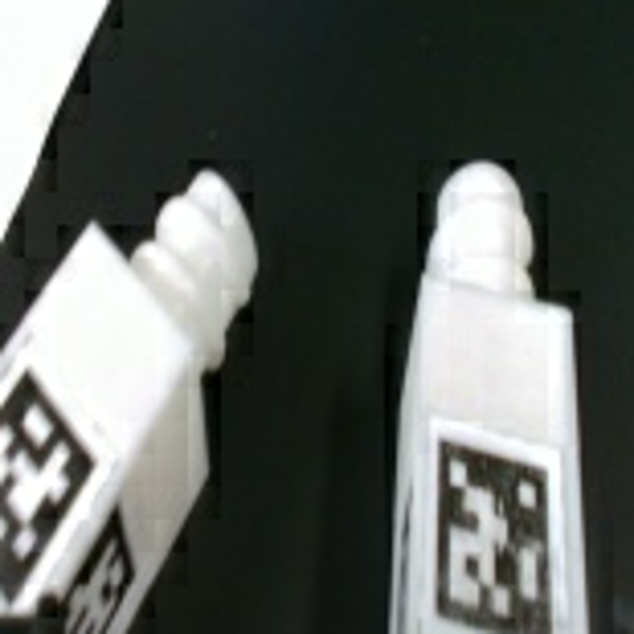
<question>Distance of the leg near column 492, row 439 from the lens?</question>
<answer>About 11.6 cm</answer>
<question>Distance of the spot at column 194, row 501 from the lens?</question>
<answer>About 14.4 cm</answer>
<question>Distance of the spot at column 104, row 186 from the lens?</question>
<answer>About 17.7 cm</answer>
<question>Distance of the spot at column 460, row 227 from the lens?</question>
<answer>About 14.3 cm</answer>
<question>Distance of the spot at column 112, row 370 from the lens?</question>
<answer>About 12.0 cm</answer>
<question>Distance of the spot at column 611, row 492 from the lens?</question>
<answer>About 14.9 cm</answer>
